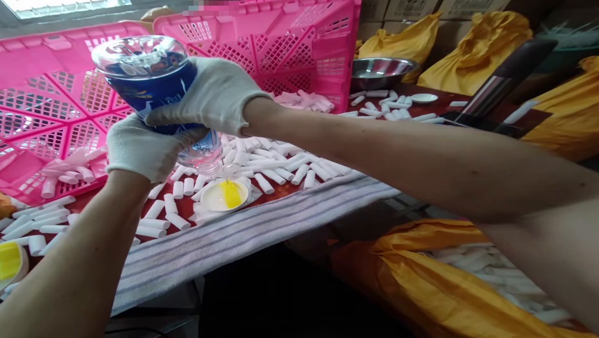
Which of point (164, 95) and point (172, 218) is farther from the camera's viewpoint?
point (172, 218)

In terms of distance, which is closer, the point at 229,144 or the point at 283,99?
the point at 229,144

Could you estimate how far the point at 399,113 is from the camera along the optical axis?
0.70 meters

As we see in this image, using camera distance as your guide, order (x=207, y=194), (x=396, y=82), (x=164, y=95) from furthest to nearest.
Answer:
(x=396, y=82), (x=207, y=194), (x=164, y=95)

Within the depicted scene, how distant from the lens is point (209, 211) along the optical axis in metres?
0.36

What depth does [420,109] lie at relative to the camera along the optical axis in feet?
2.52

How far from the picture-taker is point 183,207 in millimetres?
383

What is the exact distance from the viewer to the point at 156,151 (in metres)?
0.18

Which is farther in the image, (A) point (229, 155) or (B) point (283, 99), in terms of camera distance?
(B) point (283, 99)

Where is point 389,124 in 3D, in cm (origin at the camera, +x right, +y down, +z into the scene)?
(6.6, -4.4, 17.2)

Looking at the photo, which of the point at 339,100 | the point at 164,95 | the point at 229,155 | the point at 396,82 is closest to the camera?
the point at 164,95

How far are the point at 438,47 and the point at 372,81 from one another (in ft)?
3.02

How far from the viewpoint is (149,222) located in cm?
32.6

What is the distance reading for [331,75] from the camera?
692mm

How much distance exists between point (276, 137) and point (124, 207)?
6.76 inches

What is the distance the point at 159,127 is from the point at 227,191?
0.704ft

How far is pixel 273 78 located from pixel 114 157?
0.69m

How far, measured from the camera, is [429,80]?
1378 mm

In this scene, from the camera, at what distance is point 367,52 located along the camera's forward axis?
1.52 metres

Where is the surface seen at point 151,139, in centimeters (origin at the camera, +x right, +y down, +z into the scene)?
(-15.3, -4.2, 18.6)

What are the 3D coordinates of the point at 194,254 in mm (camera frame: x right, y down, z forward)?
(-173, 188, 287)

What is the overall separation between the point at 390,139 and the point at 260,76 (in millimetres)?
693

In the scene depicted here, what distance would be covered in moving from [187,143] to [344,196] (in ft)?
1.00
